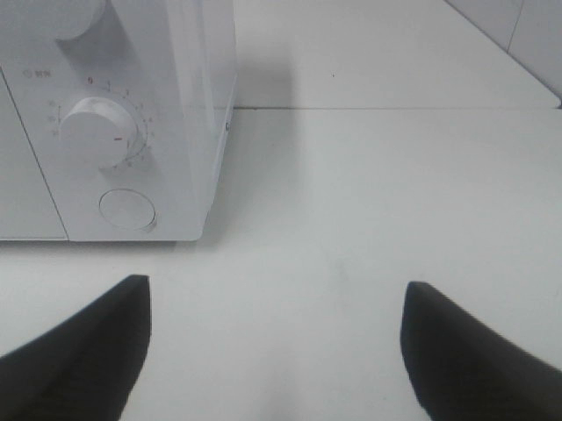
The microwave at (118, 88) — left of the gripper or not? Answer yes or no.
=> yes
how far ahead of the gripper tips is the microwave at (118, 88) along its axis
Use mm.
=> 144
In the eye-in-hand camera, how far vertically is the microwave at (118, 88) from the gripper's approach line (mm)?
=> up by 41
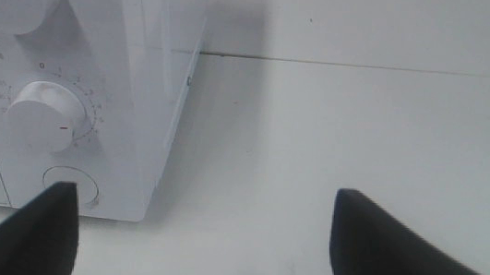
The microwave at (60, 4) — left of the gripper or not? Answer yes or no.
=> yes
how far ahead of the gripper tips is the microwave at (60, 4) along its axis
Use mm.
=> 120
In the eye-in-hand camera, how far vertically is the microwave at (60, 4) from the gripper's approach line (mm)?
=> up by 36
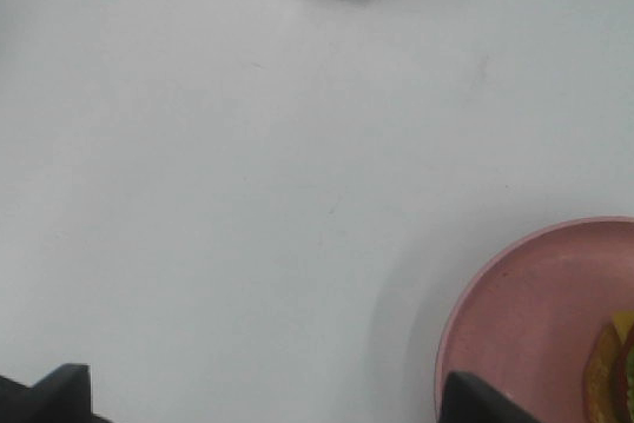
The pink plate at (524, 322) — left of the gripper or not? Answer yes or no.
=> no
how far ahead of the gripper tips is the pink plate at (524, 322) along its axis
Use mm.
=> 192
